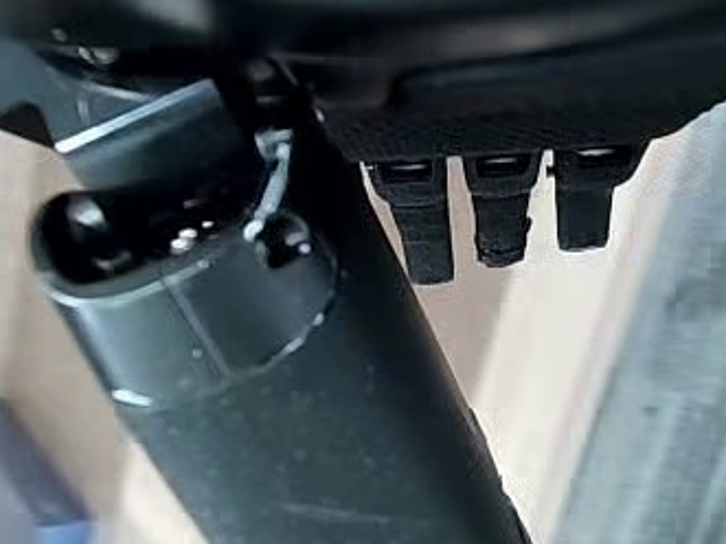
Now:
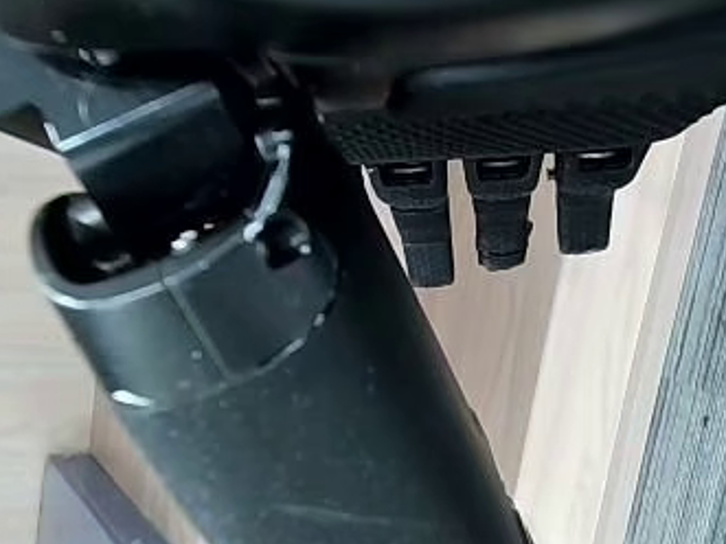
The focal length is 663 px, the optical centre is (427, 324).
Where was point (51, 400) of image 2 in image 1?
out of view
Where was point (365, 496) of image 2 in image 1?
on the gripper
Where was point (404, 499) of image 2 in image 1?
on the gripper
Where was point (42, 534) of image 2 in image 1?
out of view
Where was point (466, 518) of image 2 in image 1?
on the gripper
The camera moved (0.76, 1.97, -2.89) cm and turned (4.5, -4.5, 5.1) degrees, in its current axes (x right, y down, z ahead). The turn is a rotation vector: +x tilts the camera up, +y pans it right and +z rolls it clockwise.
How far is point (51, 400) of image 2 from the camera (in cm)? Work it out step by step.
Match in image 1: out of view, so can't triangulate
Depth by eye ≈ 60.1 cm
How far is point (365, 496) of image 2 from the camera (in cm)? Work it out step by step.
Match in image 1: it moves with the camera, so can't triangulate
Depth by eye ≈ 6.7 cm
